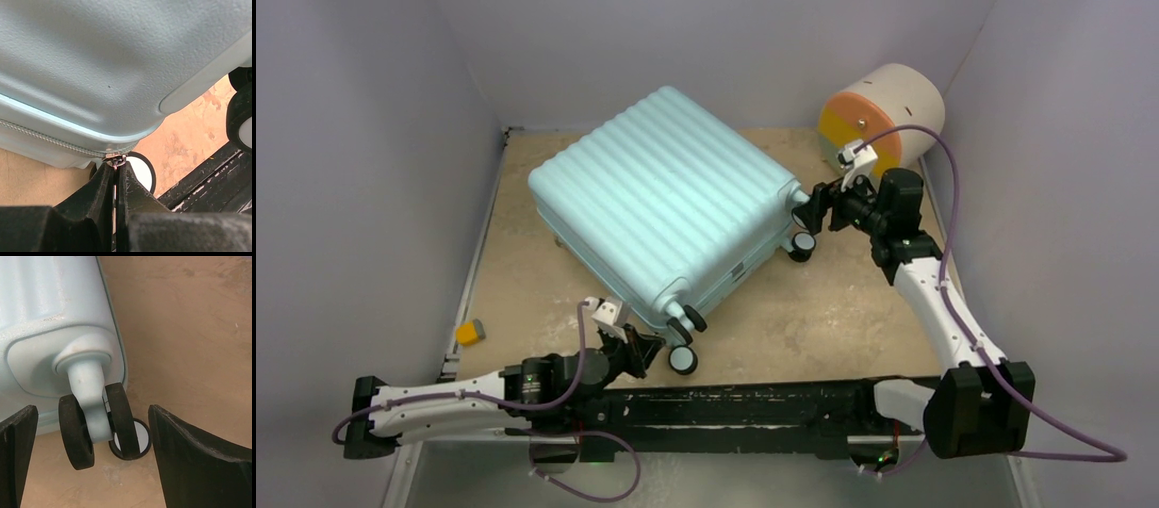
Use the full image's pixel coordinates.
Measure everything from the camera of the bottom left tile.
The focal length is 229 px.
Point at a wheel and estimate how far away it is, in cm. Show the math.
Position in the image: (77, 432)
Edges: (64, 396), (85, 468)
Apparent size = √((85 − 64)² + (468 − 396)²) = 75 px
Physical size ≈ 5.0 cm
Depth = focal length × physical size ÷ apparent size = 229 × 5.0 ÷ 75 = 15.3 cm
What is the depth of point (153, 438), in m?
0.140
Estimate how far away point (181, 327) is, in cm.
39.3
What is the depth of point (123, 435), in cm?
14.6
